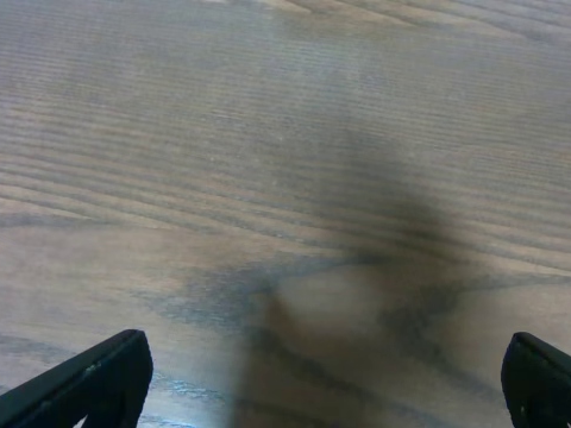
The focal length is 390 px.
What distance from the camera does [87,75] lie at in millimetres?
260

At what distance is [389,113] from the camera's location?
23.9 centimetres

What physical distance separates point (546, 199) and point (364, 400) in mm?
153

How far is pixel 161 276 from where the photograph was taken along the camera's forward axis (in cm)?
20.1

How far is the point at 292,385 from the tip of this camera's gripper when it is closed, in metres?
0.093

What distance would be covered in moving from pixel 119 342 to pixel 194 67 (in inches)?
8.42

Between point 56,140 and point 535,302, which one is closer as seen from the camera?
point 535,302

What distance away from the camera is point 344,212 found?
0.693 ft

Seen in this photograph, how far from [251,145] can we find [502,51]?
7.50 inches

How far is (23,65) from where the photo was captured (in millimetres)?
265

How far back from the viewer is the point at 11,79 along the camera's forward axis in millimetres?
261

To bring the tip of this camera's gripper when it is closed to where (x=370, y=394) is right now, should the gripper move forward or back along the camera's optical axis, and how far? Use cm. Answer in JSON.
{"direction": "forward", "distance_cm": 7.8}

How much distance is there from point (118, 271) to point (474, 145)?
0.698ft

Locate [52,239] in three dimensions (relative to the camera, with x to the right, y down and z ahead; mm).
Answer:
(-120, 13, 212)

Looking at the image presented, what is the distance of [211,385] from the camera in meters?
0.178

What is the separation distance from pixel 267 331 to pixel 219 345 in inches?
0.90

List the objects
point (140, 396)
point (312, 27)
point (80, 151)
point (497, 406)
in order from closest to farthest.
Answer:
1. point (140, 396)
2. point (497, 406)
3. point (80, 151)
4. point (312, 27)

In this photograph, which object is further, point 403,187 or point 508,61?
point 508,61

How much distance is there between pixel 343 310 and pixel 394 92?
14.6cm

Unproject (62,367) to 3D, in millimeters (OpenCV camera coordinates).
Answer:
(-41, 29, 76)

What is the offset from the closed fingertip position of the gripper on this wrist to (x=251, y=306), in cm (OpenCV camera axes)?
(-2.5, 1.1, 9.8)

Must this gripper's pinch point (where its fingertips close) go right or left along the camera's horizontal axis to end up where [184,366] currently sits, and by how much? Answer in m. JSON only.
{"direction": "left", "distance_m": 0.054}

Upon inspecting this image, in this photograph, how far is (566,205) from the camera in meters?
0.207

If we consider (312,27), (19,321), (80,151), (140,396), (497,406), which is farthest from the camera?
(312,27)

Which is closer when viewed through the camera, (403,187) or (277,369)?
(277,369)

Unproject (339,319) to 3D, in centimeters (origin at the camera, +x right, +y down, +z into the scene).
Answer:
(2.7, 5.2, 18.7)

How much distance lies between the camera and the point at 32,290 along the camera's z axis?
0.201 m
